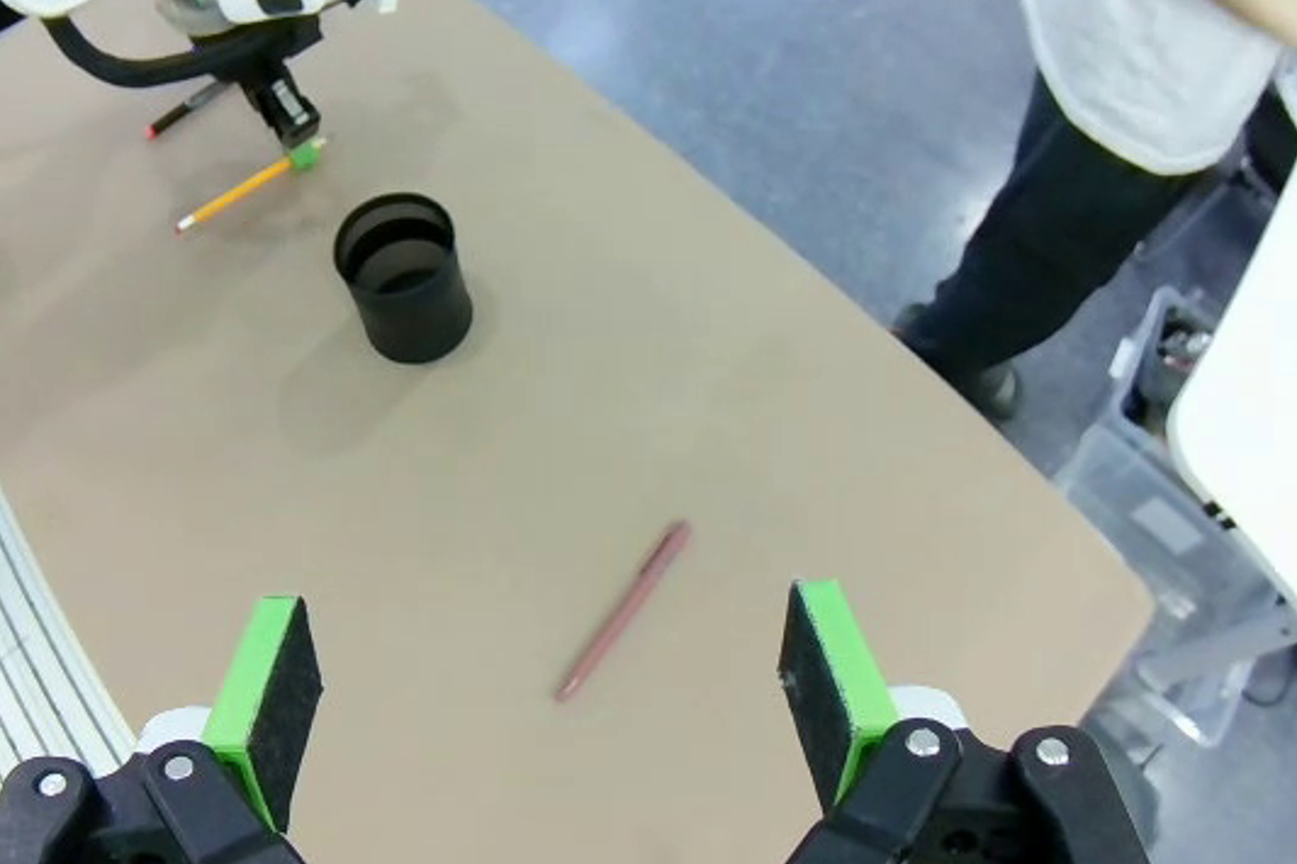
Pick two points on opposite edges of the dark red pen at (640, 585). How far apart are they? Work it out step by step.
Physical size: about 14.2 cm
Edges: (559, 701), (685, 522)
Size in pixels = sqrt((685 - 559)^2 + (701 - 522)^2) = 219 px
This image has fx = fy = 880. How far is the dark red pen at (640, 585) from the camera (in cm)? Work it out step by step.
Distance = focal length * physical size / size in pixels = 880 * 14.2 / 219 = 57.1 cm
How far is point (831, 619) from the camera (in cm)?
12.0
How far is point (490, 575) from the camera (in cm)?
56.5
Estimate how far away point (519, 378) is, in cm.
62.9
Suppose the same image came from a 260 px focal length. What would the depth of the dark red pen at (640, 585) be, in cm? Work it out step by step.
Distance = focal length * physical size / size in pixels = 260 * 14.2 / 219 = 16.9 cm
